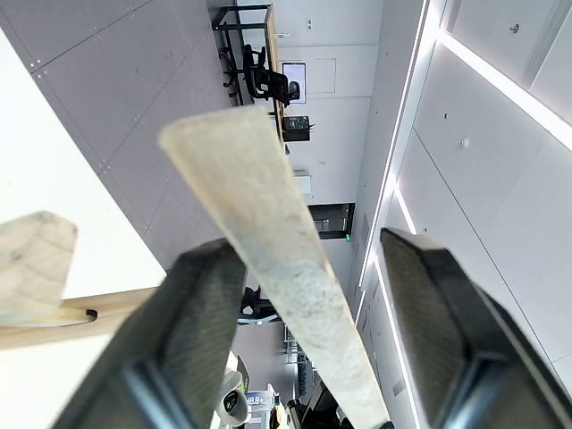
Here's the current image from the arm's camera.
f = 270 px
### In terms of distance to the camera, which is greater: pixel (227, 156) or pixel (329, 288)?
pixel (329, 288)

### In terms of distance to the camera, which is greater: pixel (251, 124) or pixel (43, 311)?
pixel (43, 311)

### If I drew a straight line from pixel (303, 234) to pixel (213, 248), how long would it be, in centimetres?
2.7

### Tell me how far into the scene the leg located at (268, 258) sits, measured from the camera. Measure in centimetres.
8.3

### What's the range from the camera to pixel (213, 248), in centimetres?
7.8

### How far into the scene is pixel (303, 234), counting from the camera, in centimetres?
8.2

### Give me the range from the camera to pixel (414, 256). Measure in centimetres.
7.2

